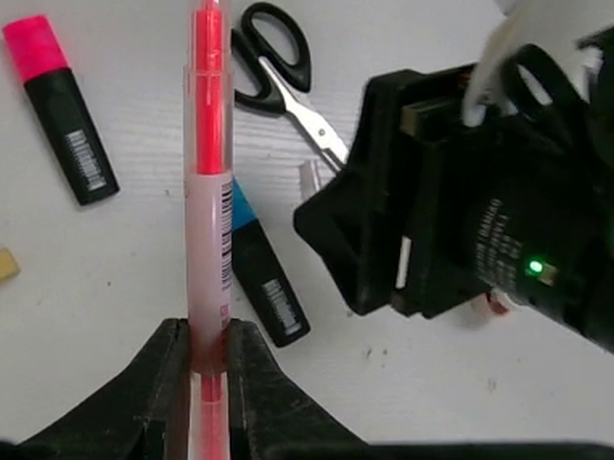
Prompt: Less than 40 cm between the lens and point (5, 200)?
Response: yes

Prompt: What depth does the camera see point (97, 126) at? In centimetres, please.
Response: 34.7

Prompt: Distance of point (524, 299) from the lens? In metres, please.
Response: 0.223

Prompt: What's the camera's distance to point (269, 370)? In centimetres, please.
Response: 10.6

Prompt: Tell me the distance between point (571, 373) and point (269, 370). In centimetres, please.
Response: 38.6

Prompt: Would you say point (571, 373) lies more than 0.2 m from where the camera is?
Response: yes

